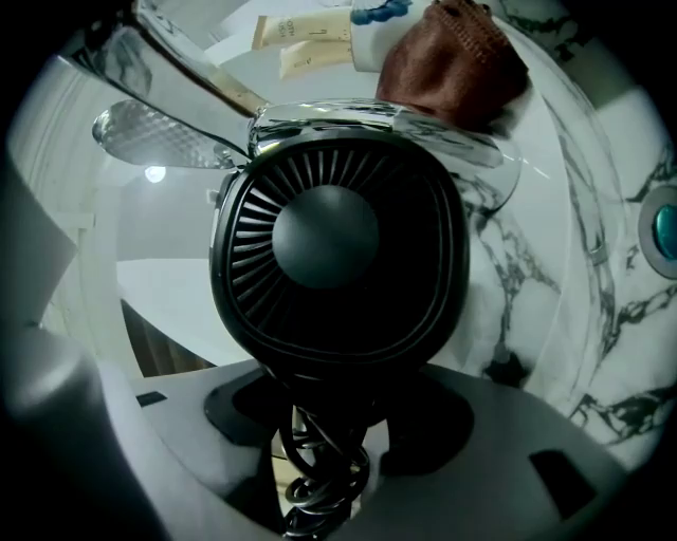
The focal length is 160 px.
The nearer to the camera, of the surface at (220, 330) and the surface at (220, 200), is the surface at (220, 200).
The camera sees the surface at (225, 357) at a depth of 43.9 centimeters.
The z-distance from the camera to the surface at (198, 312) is 63.0 centimeters.
